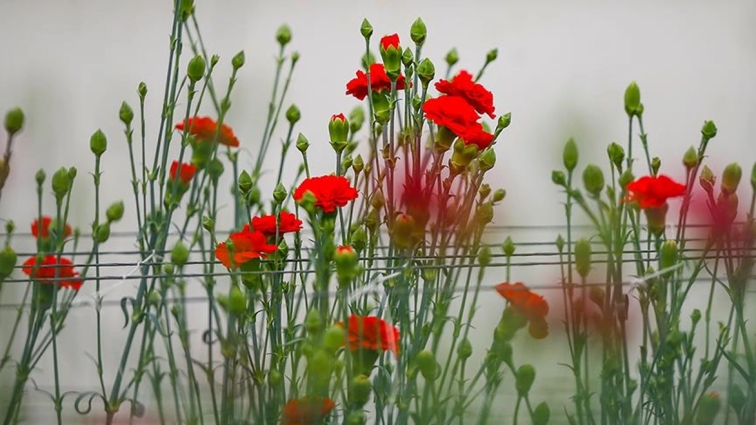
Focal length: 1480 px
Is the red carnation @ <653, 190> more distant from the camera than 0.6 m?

Yes.

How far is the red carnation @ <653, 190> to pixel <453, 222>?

About 0.21 m.

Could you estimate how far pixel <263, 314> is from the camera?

Somewhere near 1.43 m.

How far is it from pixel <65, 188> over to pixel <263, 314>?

I'd say 0.25 m.

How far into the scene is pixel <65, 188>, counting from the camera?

It's 1.49 m away.

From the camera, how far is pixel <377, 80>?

Close to 1.49 m.

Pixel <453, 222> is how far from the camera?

I'd estimate 1.41 m.

